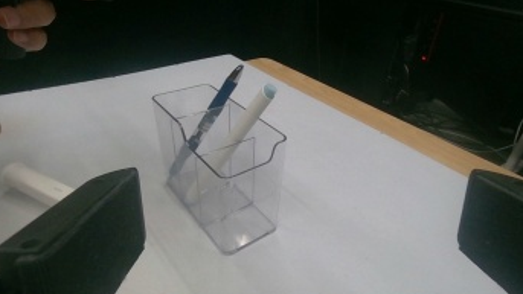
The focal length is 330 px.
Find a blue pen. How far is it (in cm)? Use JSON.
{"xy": [217, 104], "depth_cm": 31.0}
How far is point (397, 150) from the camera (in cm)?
44.3
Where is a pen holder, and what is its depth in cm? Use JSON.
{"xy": [229, 194], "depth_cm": 24.5}
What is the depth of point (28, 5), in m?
0.255
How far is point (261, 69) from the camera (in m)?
0.722
